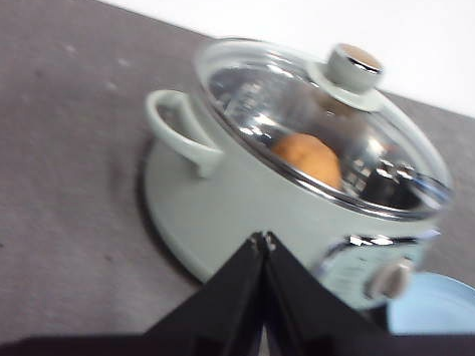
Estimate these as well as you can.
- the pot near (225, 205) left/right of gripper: left
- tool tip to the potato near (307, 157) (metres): 0.245
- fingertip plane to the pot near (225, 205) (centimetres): 15.8
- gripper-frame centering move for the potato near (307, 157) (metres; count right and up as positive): 0.037, -0.061
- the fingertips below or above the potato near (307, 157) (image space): below
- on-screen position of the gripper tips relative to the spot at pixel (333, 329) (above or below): above
